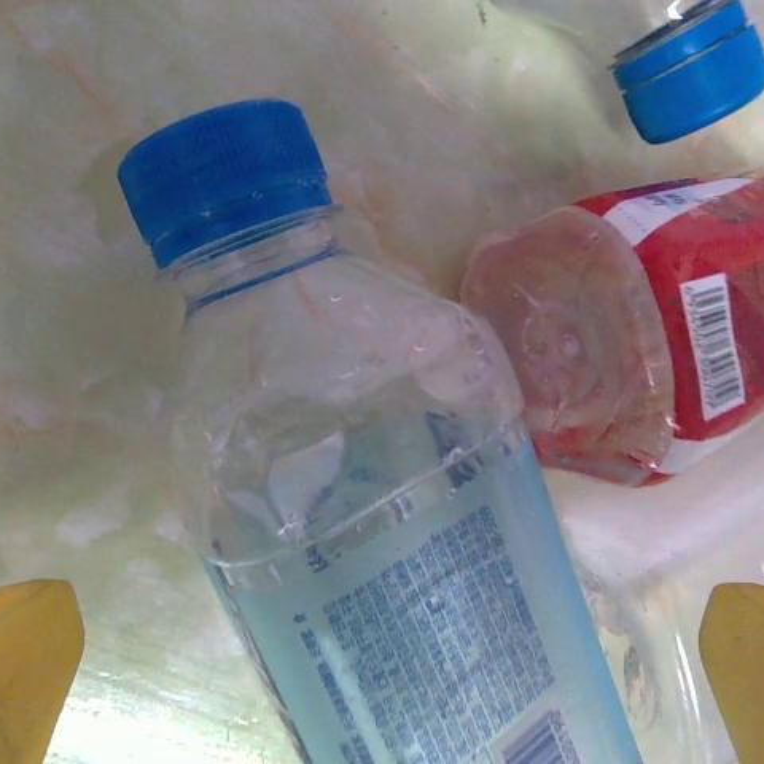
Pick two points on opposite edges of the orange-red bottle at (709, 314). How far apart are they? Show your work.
Physical size ≈ 4.8 cm
Endpoints: (646, 188), (758, 411)
Apparent size = √((758 − 646)² + (411 − 188)²) = 250 px
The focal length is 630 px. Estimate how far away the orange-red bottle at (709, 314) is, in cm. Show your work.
Depth = focal length × physical size / apparent size = 630 × 4.8 / 250 = 12.1 cm
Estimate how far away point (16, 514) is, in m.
0.114
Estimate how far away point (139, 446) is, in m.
0.124
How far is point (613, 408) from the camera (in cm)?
12.0
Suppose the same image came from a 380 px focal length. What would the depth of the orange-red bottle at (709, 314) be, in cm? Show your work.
Depth = focal length × physical size / apparent size = 380 × 4.8 / 250 = 7.3 cm
